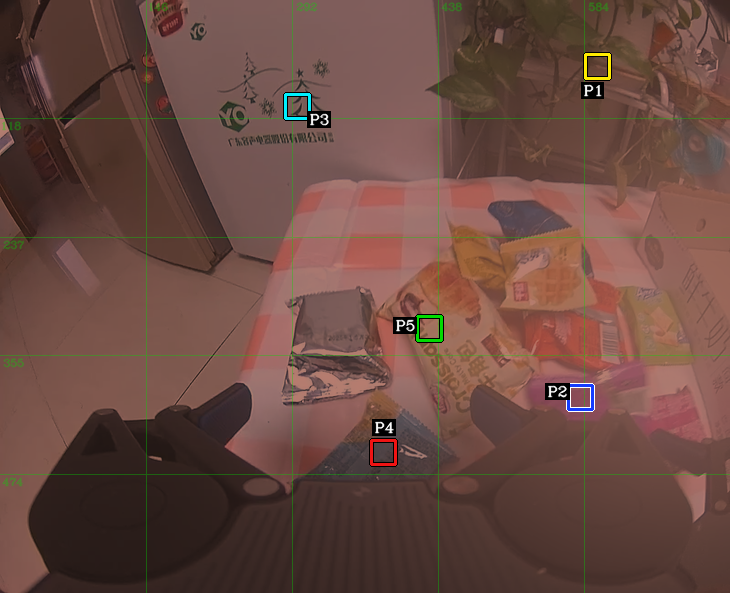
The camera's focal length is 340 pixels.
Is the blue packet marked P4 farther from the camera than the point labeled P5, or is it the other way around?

The point labeled P5.

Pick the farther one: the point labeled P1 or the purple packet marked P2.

The point labeled P1.

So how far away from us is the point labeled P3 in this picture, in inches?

About 16.4 inches.

